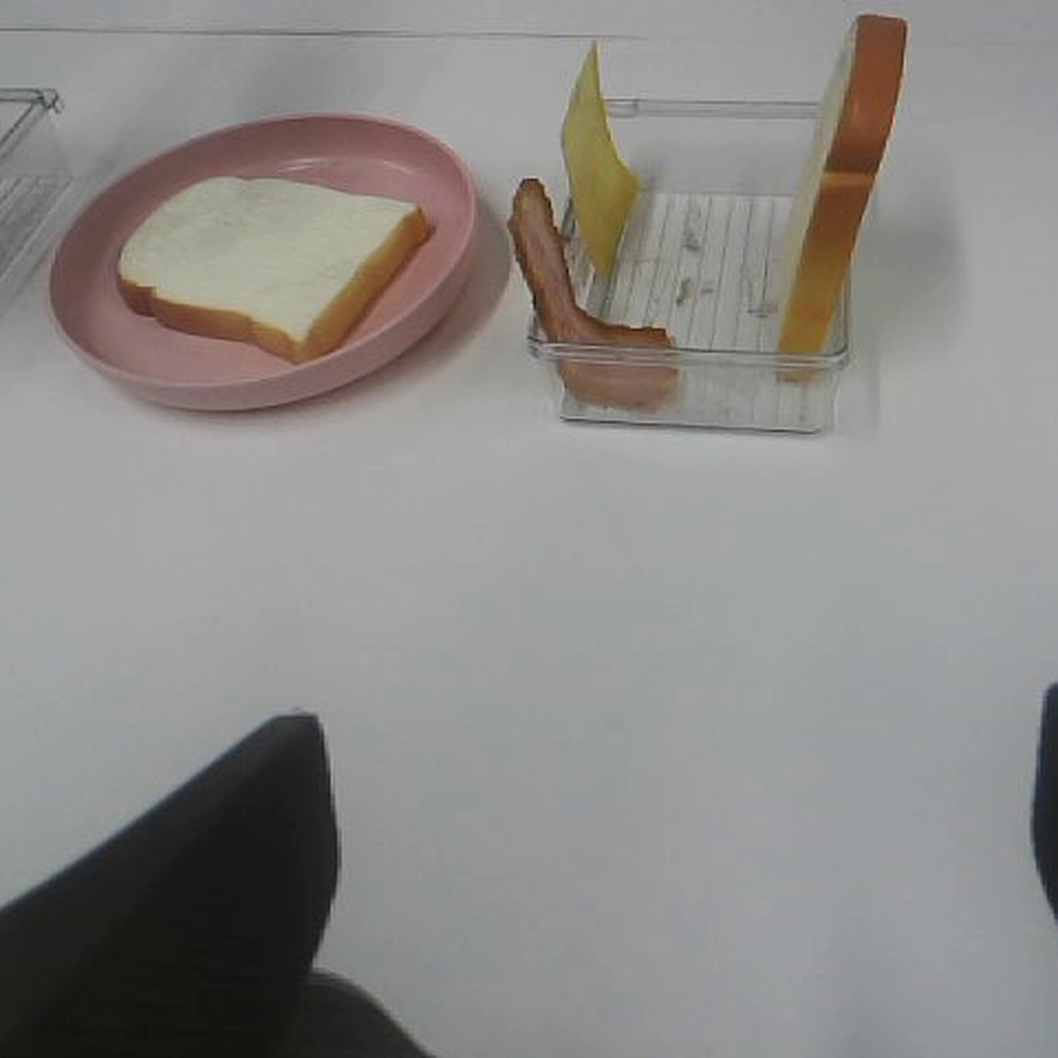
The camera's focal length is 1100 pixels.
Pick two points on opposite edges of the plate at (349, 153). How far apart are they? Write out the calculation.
Actual size: about 19.9 cm
Opposite edges: (54, 316), (475, 210)
Size in pixels = sqrt((475 - 54)^2 + (316 - 210)^2) = 434 px
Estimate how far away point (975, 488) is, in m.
0.454
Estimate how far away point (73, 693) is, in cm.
41.2
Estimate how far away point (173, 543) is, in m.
0.456
